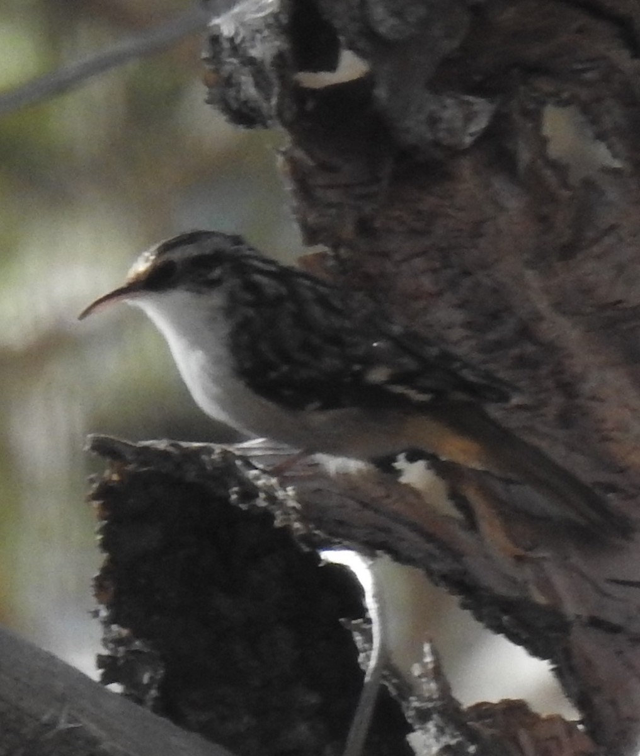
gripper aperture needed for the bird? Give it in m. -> 0.033 m.
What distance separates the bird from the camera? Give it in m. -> 0.373 m.
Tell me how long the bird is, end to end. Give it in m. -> 0.117 m.
